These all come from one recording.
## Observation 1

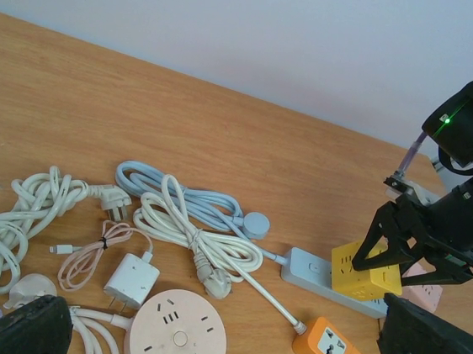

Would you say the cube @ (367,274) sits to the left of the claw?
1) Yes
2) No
2)
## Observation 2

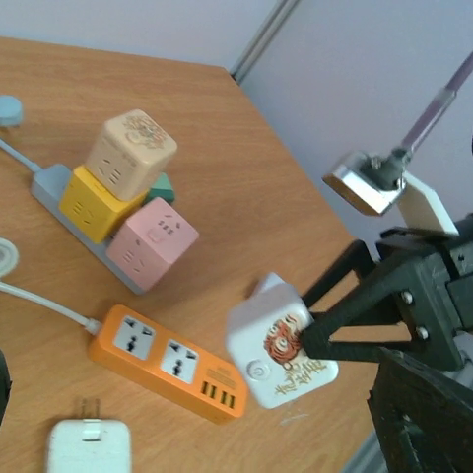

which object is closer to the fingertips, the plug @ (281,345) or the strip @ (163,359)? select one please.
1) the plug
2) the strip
1)
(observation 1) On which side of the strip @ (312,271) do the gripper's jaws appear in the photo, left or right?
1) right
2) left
2)
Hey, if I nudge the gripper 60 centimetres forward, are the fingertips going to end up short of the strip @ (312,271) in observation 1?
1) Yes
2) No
2)
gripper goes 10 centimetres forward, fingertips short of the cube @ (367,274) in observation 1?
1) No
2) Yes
2)
